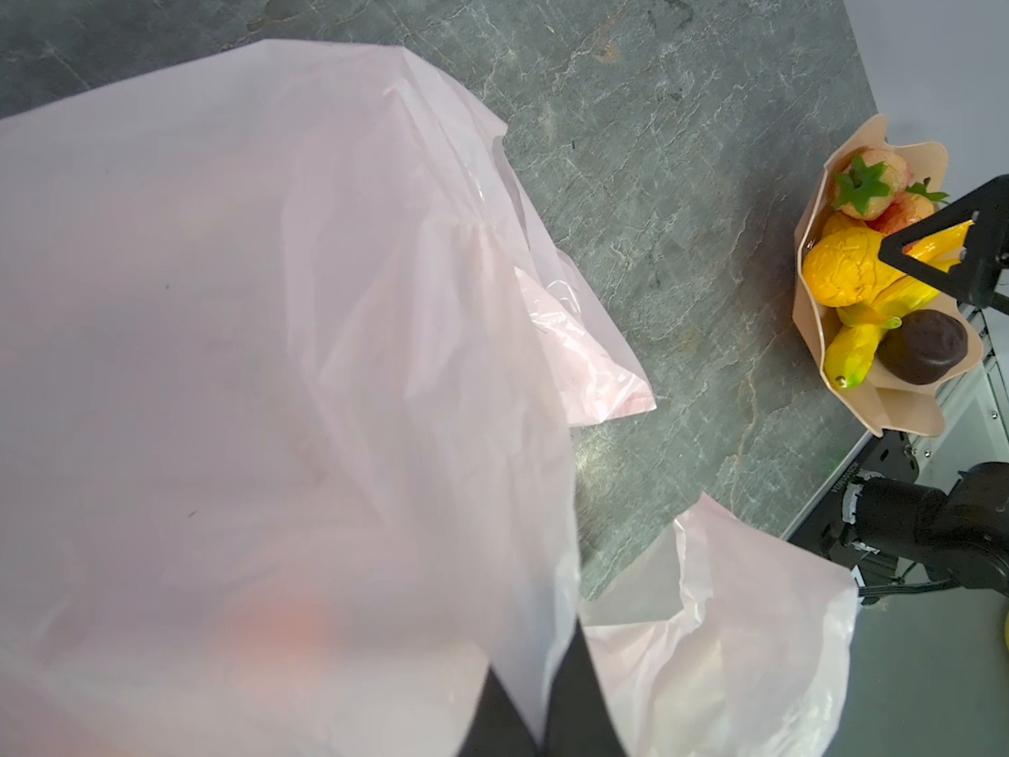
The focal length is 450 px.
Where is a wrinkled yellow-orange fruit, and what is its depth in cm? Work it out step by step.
Pixel: (847, 274)
Endpoints: (830, 235), (865, 300)
Size in pixels = √((865 − 830)² + (300 − 235)²) = 74 px
Real size ≈ 5.8 cm
Depth = focal length × real size / size in pixels = 450 × 5.8 / 74 = 35.3 cm
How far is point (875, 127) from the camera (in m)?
0.365
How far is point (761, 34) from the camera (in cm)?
40.5
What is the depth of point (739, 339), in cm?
38.6
